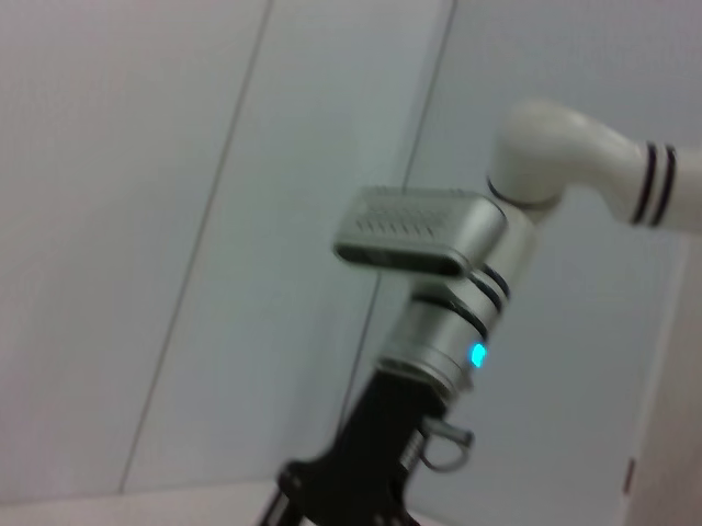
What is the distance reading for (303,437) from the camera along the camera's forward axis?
90.6cm

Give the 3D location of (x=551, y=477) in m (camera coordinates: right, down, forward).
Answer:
(0.261, 0.267, 0.849)

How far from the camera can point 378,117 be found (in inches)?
36.78

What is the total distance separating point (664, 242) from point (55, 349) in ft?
2.32

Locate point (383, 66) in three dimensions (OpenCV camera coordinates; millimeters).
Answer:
(55, -276, 926)

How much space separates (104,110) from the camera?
571 millimetres

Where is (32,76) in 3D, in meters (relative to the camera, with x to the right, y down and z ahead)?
(-0.238, -0.145, 0.515)

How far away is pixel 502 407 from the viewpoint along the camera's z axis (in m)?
0.89

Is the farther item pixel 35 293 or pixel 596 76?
pixel 596 76

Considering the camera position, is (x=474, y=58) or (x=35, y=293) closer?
(x=35, y=293)

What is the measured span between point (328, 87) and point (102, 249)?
36.9 centimetres

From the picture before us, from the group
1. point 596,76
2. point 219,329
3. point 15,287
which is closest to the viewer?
point 15,287

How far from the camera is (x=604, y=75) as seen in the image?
0.92 meters

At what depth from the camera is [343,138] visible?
87.4 centimetres

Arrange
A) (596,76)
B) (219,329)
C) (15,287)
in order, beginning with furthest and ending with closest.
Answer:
(596,76) → (219,329) → (15,287)

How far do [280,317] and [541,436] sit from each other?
0.37 m

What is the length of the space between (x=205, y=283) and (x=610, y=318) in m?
0.51

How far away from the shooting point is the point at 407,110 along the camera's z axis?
0.99 meters

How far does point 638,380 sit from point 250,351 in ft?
1.57

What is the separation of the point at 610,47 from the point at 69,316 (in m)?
0.77

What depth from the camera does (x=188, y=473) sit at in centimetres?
73.4

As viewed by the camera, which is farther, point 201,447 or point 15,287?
point 201,447

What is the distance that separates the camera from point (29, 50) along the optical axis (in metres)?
0.51
